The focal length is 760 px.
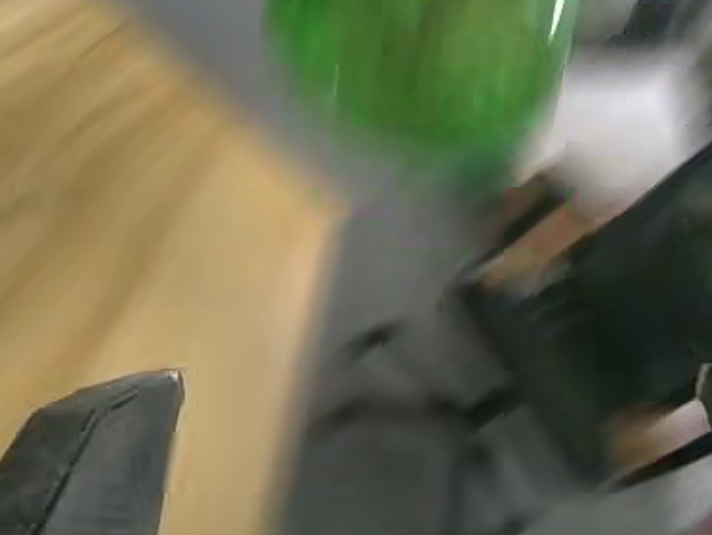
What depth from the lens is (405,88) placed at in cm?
13.8

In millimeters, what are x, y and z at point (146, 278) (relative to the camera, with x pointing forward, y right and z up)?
(387, -106, -6)

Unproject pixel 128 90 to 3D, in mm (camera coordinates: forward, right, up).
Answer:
(502, -145, 112)

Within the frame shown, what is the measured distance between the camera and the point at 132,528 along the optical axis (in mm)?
81

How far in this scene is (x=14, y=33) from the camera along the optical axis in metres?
0.45

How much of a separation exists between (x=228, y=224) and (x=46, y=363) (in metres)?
0.19

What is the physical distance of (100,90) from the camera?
0.48m

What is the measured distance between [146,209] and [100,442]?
0.37 meters

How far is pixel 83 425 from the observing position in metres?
0.07

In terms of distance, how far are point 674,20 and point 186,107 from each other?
399 mm

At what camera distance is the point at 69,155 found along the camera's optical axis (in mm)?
414

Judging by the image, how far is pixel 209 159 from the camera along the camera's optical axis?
0.52 metres

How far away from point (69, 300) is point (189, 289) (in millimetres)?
76

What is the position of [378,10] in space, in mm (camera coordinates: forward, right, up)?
(136, 4, 44)

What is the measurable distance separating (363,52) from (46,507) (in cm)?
9.8

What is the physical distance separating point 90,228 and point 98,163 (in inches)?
2.26

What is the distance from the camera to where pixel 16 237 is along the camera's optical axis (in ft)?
1.13

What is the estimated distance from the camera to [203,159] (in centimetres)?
51.1
